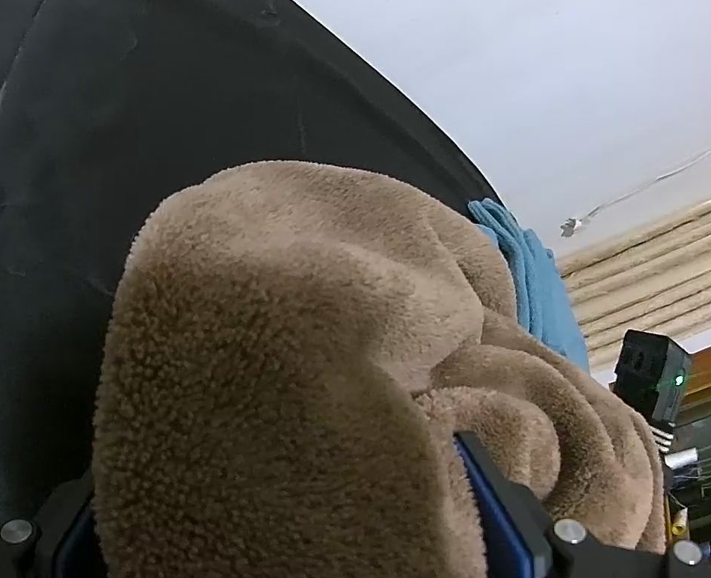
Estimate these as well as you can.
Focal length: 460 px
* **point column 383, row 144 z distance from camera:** 37 centimeters
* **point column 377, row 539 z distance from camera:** 7 centimeters
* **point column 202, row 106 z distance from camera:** 21 centimeters
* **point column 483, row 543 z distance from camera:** 8 centimeters
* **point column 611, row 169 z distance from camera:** 109 centimeters
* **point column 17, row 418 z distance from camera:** 10 centimeters
